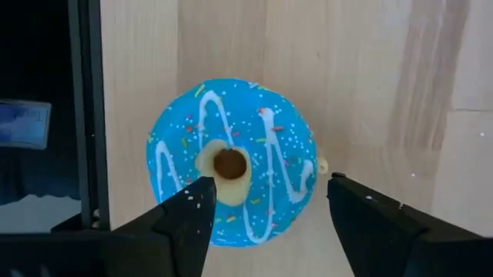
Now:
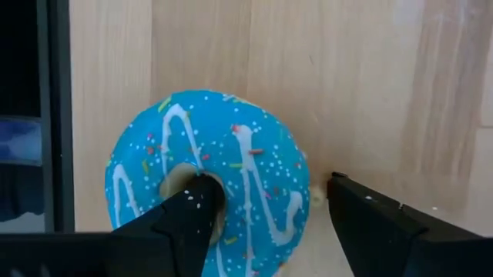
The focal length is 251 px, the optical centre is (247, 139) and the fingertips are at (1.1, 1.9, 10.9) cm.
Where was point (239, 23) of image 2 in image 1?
[256, 22]
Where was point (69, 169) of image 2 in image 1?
[103, 148]
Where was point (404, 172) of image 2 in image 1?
[391, 147]
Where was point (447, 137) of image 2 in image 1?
[425, 119]
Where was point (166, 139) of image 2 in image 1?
[203, 119]
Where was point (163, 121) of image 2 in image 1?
[200, 105]
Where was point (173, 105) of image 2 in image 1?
[208, 91]
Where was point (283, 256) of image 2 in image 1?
[296, 212]
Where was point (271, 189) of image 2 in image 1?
[289, 158]
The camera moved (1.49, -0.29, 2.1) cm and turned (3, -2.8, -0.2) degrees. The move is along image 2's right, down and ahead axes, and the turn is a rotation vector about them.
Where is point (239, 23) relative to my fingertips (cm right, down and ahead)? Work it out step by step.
Same point in image 1: (256, 22)
Lens distortion: small
Without the rotation = (256, 22) rotated by (-3, 2.8, 0.2) degrees = (268, 37)
Parallax in x = 268 - 239 = 29 px
Pixels from centre = 268 - 247 = 21 px
Depth = (focal length * move right - pixels from centre * move ahead) / parallax = (251 * 1.49 - 21 * 2.1) / 29 = (373.99 - 44.1) / 29 = 329.89 / 29 = 11.4 cm
Right of the camera = (x - centre x) * depth / focal length = (239 - 247) * 11.4 / 251 = -0.4 cm
Down from the camera = (y - centre y) * depth / focal length = (23 - 139) * 11.4 / 251 = -5.3 cm
From the fingertips = (right, down, depth) - fingertips = (-0.4, -5.3, 11.4) - (1.1, 1.9, 10.9) = (-1.5, -7.2, 0.5) cm
Would the fingertips close on that exact spot? no
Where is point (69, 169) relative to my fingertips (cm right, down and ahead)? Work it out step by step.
Same point in image 1: (103, 148)
Lens distortion: small
Without the rotation = (103, 148) rotated by (-3, 2.8, 0.2) degrees = (118, 160)
Parallax in x = 118 - 69 = 49 px
Pixels from centre = 118 - 247 = -129 px
Depth = (focal length * move right - pixels from centre * move ahead) / parallax = (251 * 1.49 - (-129) * 2.1) / 49 = (373.99 - (-270.9)) / 49 = 644.89 / 49 = 13.2 cm
Right of the camera = (x - centre x) * depth / focal length = (69 - 247) * 13.2 / 251 = -9.4 cm
Down from the camera = (y - centre y) * depth / focal length = (169 - 139) * 13.2 / 251 = 1.6 cm
From the fingertips = (right, down, depth) - fingertips = (-9.4, 1.6, 13.2) - (1.1, 1.9, 10.9) = (-10.5, -0.3, 2.3) cm
Would the fingertips close on that exact spot? no
